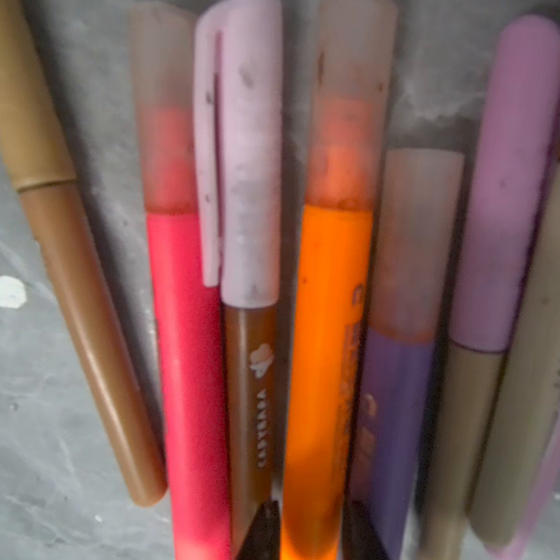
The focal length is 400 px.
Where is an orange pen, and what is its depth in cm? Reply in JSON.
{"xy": [359, 13], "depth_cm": 7.3}
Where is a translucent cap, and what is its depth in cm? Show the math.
Pixel: (421, 172)
Opposite edges: (376, 239), (451, 249)
Size in pixels = √((451 - 376)² + (249 - 239)²) = 76 px
Actual size ≈ 1.5 cm
Depth = focal length × actual size / size in pixels = 400 × 1.5 / 76 = 7.9 cm
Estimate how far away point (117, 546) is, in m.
0.124
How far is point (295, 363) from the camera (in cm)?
9.0
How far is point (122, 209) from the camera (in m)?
0.097
